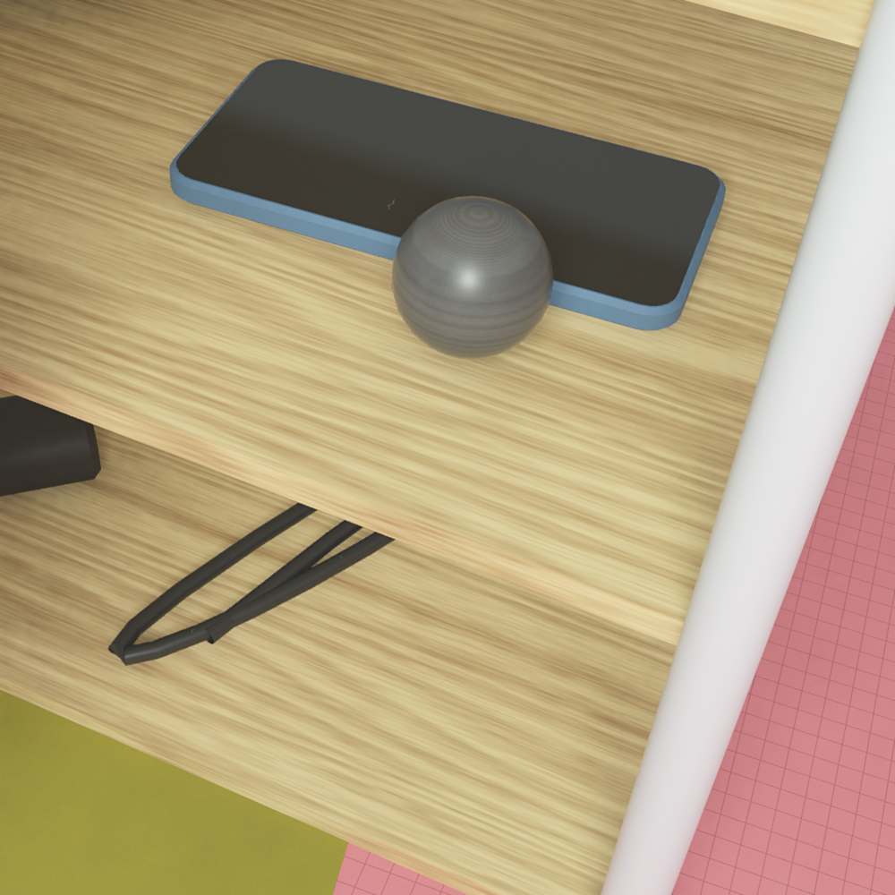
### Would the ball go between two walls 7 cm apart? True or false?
true

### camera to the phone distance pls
approximately 41.3 cm

